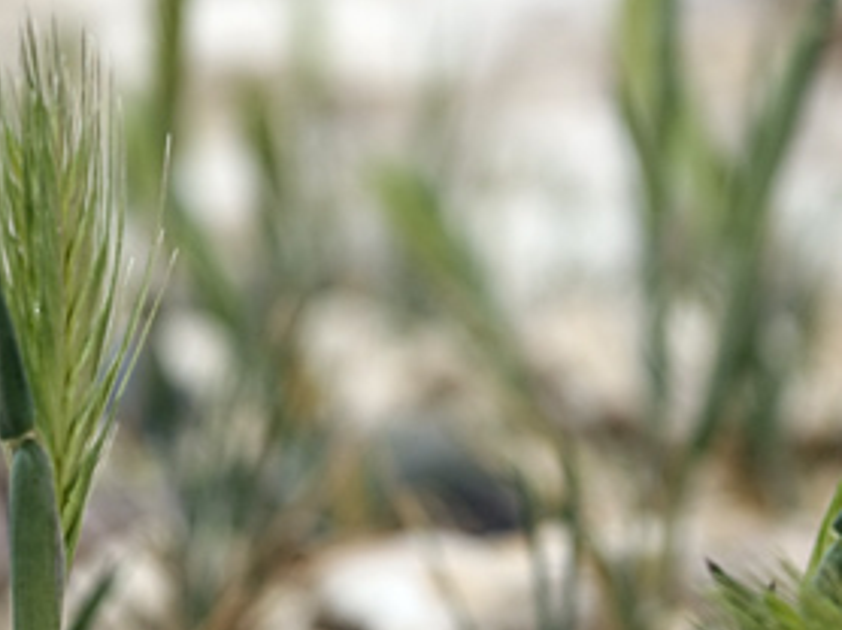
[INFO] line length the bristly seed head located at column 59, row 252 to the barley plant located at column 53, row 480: 17 millimeters
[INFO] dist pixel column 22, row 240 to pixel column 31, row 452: 16 millimeters
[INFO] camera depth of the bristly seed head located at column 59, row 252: 226 millimeters
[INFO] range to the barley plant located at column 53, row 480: 228 millimeters
